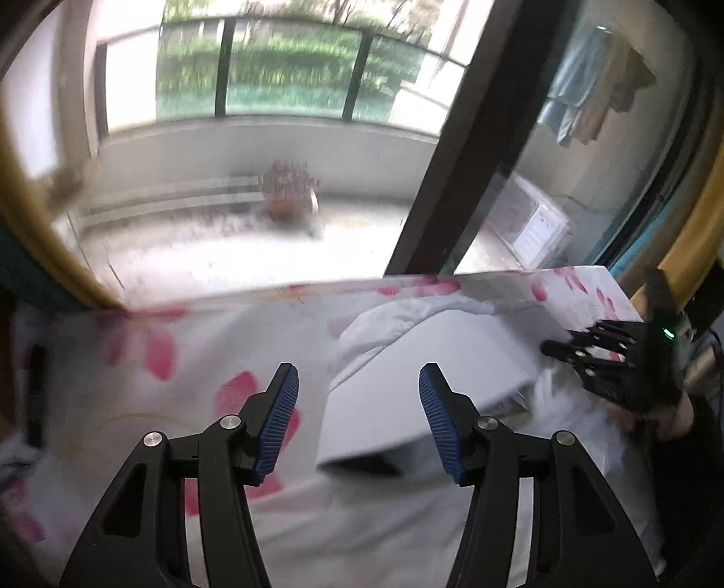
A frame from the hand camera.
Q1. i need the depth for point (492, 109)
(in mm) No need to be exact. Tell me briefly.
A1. Somewhere near 195 mm.

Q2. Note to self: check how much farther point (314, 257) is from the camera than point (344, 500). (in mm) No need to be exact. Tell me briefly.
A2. Estimated 1214 mm.

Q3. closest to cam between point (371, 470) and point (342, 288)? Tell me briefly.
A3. Point (371, 470) is nearer the lens.

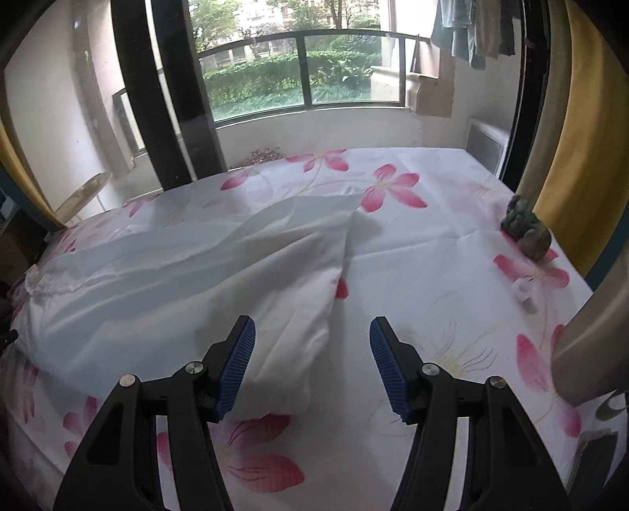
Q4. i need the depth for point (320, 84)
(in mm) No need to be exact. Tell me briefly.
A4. Somewhere near 1385 mm.

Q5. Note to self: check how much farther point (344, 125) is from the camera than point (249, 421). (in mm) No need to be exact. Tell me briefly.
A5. Estimated 1386 mm.

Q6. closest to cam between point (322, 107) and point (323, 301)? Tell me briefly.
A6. Point (323, 301) is nearer the lens.

